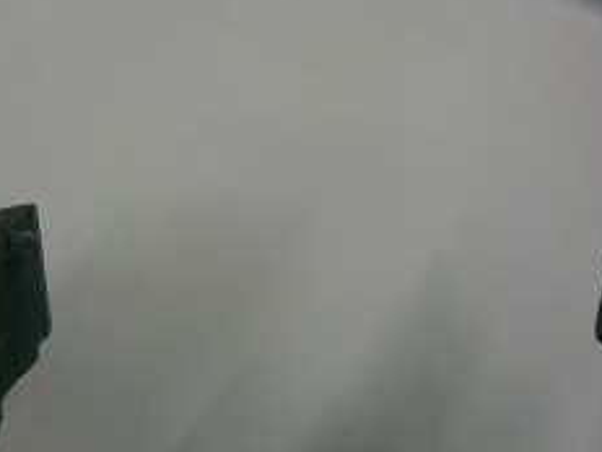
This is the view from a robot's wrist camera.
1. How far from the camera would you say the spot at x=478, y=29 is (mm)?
Depth: 226 millimeters.
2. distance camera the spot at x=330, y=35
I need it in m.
0.216 meters or so.
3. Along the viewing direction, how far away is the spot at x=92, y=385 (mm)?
140 millimeters.
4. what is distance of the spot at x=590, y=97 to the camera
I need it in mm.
Close to 212 millimeters.
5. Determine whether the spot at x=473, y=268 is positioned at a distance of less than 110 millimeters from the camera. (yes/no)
no
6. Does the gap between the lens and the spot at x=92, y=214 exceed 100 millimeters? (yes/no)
yes
